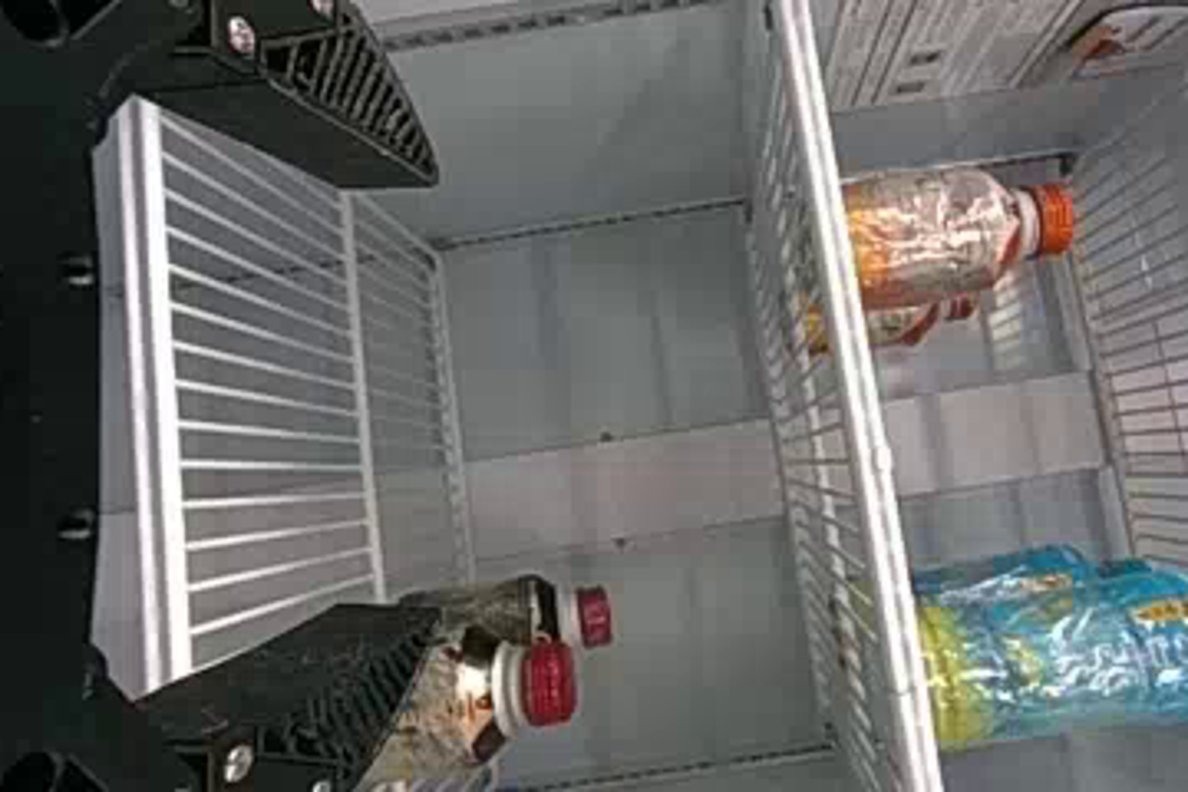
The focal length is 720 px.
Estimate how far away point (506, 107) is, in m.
0.425
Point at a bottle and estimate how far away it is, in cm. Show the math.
Pixel: (1123, 651)
Edges: (1117, 580), (1134, 721)
Span in pixels = sqrt((1134 - 1117)^2 + (721 - 580)^2) = 142 px
Actual span ≈ 6.3 cm
Depth = focal length * actual span / span in pixels = 720 * 6.3 / 142 = 31.9 cm
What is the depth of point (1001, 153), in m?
0.604
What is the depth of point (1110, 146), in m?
0.583
